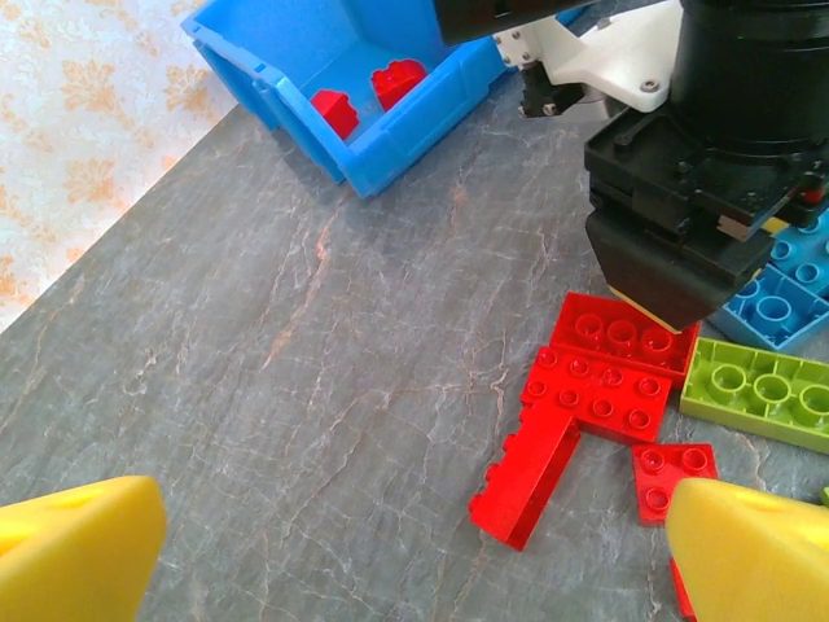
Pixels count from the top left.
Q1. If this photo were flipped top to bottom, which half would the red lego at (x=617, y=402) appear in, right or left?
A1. right

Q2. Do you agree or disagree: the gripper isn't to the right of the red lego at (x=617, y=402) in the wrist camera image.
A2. agree

